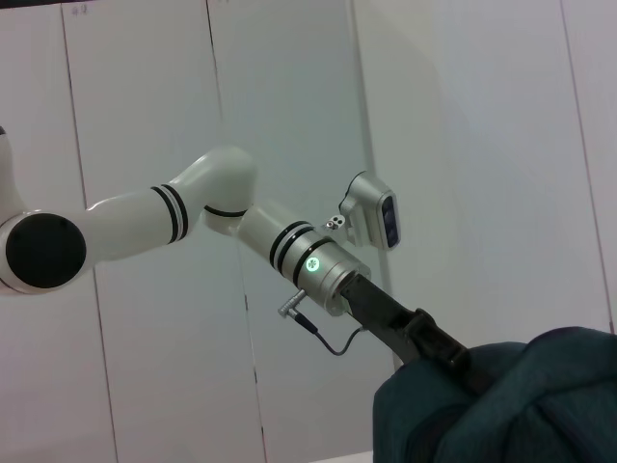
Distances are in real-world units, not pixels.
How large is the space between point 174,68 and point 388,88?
570 mm

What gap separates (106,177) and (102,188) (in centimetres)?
2.9

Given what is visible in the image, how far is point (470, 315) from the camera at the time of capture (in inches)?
44.08

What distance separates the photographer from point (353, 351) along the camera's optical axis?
60.38 inches

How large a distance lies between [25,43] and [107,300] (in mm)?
679

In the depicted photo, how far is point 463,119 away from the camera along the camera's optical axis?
40.38 inches

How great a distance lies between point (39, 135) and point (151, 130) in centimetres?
27.5

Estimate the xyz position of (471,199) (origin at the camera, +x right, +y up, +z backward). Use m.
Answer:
(0.279, 0.061, -1.042)

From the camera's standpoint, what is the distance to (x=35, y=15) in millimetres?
1490

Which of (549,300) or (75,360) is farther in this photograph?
(75,360)

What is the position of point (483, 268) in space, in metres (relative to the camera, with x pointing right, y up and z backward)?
(0.300, -0.063, -1.044)

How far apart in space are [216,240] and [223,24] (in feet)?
1.84

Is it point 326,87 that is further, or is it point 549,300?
point 326,87

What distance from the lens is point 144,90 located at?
1513 millimetres

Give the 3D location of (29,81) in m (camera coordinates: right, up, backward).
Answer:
(-0.719, 0.382, -1.483)

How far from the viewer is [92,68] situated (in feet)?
4.93

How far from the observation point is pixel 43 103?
4.874ft

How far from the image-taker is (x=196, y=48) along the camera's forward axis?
1524mm

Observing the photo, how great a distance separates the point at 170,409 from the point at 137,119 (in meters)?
0.75

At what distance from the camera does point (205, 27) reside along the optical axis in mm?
1526

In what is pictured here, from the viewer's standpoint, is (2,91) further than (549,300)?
Yes
